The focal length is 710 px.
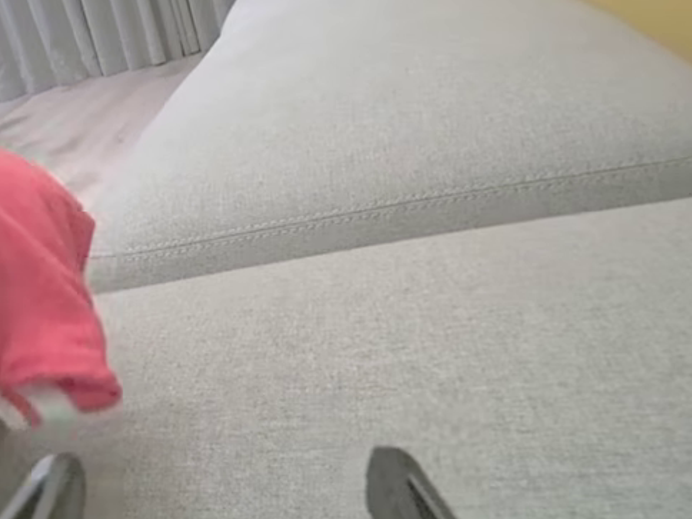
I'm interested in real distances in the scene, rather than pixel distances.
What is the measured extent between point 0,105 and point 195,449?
3792 millimetres

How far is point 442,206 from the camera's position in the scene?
532 mm

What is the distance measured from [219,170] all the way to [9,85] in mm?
3548

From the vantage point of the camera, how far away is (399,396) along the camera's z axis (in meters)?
0.24

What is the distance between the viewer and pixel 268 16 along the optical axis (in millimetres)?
1242

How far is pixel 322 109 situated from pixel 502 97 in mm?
148

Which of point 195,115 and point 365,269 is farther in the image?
point 195,115

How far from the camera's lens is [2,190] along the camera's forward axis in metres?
0.19

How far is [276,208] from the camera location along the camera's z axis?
21.62 inches

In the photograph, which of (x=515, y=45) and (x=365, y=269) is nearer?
(x=365, y=269)

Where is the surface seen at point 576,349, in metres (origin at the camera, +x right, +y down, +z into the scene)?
(0.076, 0.031, 0.250)

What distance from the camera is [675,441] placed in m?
0.20

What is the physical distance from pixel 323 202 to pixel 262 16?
32.60 inches

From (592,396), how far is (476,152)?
34.7 centimetres

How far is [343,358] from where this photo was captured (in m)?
0.26

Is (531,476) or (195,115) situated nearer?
(531,476)

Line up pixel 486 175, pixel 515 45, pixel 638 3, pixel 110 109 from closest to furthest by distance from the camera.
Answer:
pixel 486 175
pixel 515 45
pixel 638 3
pixel 110 109

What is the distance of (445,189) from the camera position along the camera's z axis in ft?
1.76

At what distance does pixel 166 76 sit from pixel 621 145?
116.69 inches

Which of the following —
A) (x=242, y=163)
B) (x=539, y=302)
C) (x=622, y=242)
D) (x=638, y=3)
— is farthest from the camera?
(x=638, y=3)

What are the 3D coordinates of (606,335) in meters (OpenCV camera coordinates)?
(0.087, 0.027, 0.256)

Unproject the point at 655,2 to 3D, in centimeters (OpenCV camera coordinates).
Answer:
(31.4, -25.9, 86.6)

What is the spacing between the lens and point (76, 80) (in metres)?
3.65
